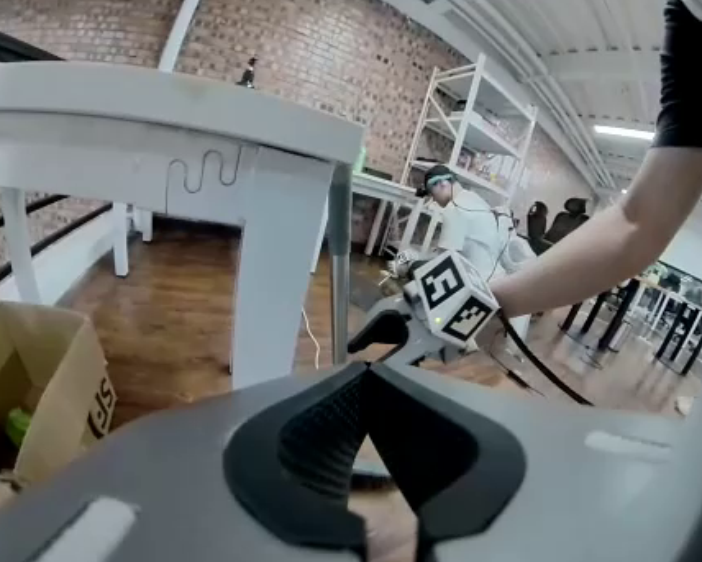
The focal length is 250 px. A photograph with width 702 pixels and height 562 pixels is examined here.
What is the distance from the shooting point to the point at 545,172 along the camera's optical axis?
3048mm

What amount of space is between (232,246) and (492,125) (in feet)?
7.431

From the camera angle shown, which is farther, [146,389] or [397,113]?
[397,113]

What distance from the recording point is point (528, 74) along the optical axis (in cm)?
180.4

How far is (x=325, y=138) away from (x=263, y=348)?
160 millimetres

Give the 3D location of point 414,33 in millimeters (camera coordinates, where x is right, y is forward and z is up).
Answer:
(534, 1496, 2131)

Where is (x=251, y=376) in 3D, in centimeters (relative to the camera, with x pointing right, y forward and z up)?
(-8.4, 20.2, -8.2)

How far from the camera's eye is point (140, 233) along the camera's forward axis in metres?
1.430

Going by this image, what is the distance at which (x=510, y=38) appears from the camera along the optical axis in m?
1.457

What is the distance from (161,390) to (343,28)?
7.936 ft

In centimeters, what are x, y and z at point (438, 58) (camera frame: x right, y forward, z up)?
(80.3, 167.6, 204.3)

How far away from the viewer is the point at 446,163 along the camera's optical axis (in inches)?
87.51

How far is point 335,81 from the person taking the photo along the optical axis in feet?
5.064

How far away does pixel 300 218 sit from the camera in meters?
0.161

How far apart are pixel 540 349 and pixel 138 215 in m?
2.841

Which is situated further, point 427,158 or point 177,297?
point 427,158

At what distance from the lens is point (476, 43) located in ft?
5.494

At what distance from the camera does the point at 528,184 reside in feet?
9.797

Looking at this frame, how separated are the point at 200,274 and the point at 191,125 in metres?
1.370

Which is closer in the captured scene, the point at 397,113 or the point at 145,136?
the point at 145,136

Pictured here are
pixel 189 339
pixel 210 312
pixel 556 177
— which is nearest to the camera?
pixel 189 339

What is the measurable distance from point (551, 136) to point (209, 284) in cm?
454.2

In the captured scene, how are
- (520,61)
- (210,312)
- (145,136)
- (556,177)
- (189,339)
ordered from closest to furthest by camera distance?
(145,136)
(189,339)
(210,312)
(520,61)
(556,177)
